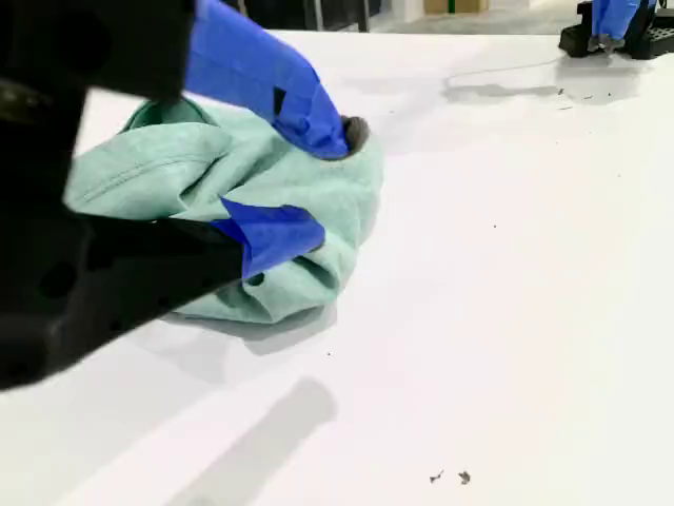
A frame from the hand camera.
Prompt: How far does pixel (581, 356) lie from the point of view of this shot, in cm? No need to be exact.
Response: Pixel (581, 356) is at a depth of 9 centimeters.

Prompt: Pixel (103, 442) is how far from the camera, in cm? No need to be exact.
Response: The picture puts pixel (103, 442) at a depth of 9 centimeters.

Prompt: Say the depth of pixel (508, 389). Use cm. No need to be exact.
Response: The z-distance from the camera to pixel (508, 389) is 9 centimeters.

Prompt: Need depth of pixel (598, 314) from the camera. Use cm. No need to be exact.
Response: Along the camera's viewing axis, pixel (598, 314) is 10 centimeters out.

Prompt: Length of the straight line joining pixel (323, 421) and pixel (632, 343), in cm? No need to be exact.
Response: The actual distance between pixel (323, 421) and pixel (632, 343) is close to 7 centimeters.

Prompt: Checking: how far is pixel (103, 442) from pixel (508, 389), in cm? No need to be exact.
Response: In the real scene, pixel (103, 442) and pixel (508, 389) are separated by 9 centimeters, point to point.

Prompt: Is pixel (323, 421) more than 6 centimeters from where the picture was taken?
Response: yes

Prompt: Could you work out the distance between pixel (466, 348) and pixel (598, 314), in cm? No need to be exact.
Response: The distance of pixel (466, 348) from pixel (598, 314) is about 3 centimeters.

